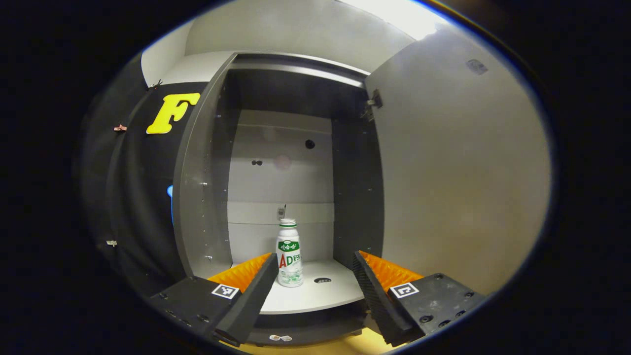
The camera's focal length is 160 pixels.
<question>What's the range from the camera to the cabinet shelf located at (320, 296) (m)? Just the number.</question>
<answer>0.265</answer>
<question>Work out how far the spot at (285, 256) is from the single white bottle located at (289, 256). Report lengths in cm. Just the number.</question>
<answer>0.8</answer>
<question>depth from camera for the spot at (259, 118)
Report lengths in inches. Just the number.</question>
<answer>19.5</answer>
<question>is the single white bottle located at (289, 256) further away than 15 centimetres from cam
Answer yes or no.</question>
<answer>yes</answer>
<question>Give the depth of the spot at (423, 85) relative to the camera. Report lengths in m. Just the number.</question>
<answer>0.168</answer>
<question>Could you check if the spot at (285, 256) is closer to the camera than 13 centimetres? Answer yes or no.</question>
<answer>no</answer>
